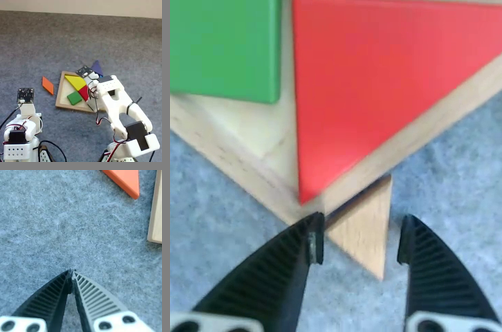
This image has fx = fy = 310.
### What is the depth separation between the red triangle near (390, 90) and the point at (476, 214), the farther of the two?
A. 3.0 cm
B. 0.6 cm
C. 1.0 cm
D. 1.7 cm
A.

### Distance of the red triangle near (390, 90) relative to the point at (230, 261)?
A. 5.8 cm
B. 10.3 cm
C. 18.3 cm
B.

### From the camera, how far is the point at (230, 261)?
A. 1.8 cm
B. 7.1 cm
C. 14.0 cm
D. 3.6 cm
C.

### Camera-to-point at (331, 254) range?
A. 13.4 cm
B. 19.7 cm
A.

